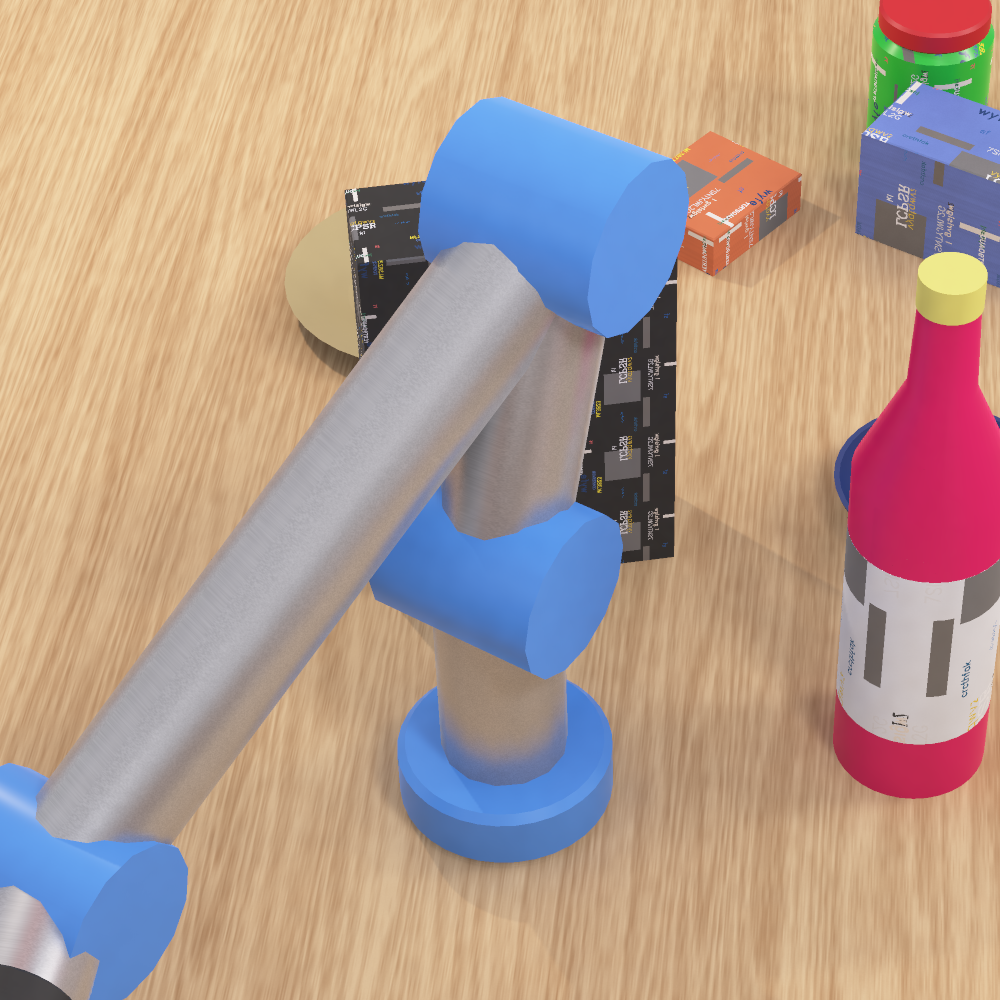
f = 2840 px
Prompt: From this vantage point, how far off is the box @ (732, 200)?
Response: Depth: 1.72 metres.

Prompt: In this image, is the bottle @ (924, 558) over 1.9 metres away from the camera? True or false?
Response: false

Prompt: What's the 3D distance the bottle @ (924, 558) to the box @ (732, 200)?
Response: They're about 0.48 metres apart.

Prompt: Next: the surface at (468, 343) or the surface at (761, 224), which is closer to the camera?
Response: The surface at (468, 343) is nearer the lens.

Prompt: Is the surface at (40, 758) nearer than 2 metres to the camera or not? True or false?
Response: true

Prompt: Judging by depth only, is the surface at (554, 500) nearer to the viewer than the surface at (132, 298)? True or false?
Response: true

Prompt: Between the surface at (554, 500) and the surface at (675, 550), what's the distance?
Response: It's about 0.28 metres.

